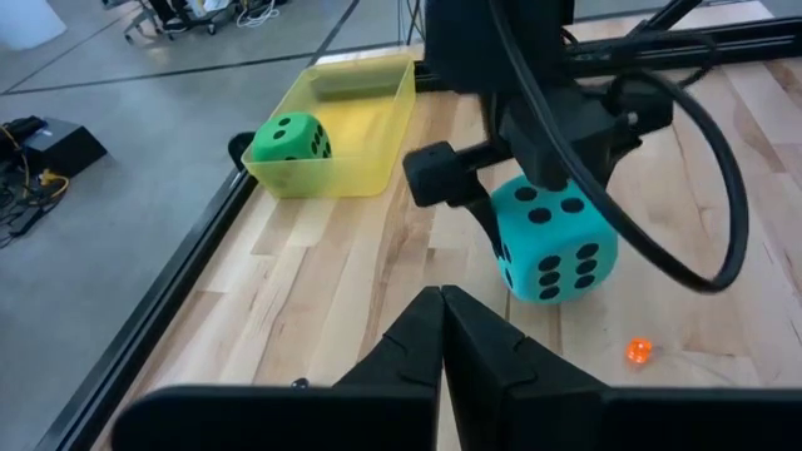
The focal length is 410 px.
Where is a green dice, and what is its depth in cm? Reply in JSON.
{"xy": [291, 138], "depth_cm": 49.2}
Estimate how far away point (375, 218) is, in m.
0.48
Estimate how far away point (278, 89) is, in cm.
295.8
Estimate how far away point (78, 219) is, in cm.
235.1
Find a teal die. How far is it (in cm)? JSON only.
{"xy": [558, 256], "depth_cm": 28.8}
